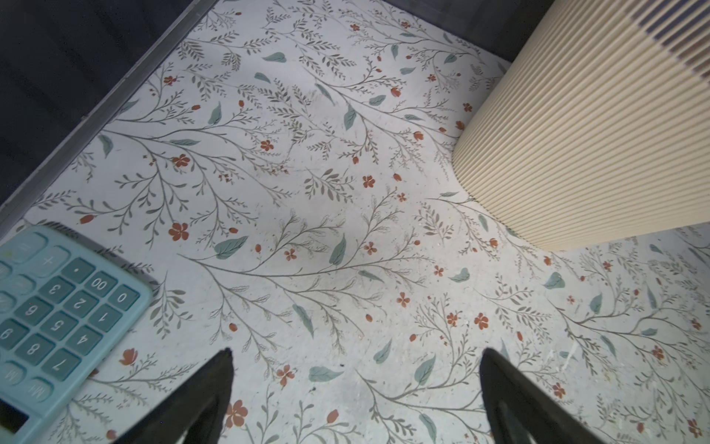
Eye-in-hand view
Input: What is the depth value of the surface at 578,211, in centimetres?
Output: About 24 cm.
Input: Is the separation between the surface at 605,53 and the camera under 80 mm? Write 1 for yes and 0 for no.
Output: 0
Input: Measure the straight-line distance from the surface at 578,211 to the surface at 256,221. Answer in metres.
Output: Looks like 0.32 m.
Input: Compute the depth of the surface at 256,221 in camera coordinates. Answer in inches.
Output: Estimated at 10 in.
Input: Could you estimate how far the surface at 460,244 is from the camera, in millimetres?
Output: I'd estimate 303 mm.
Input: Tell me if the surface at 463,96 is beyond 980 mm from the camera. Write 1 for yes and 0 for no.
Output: 0
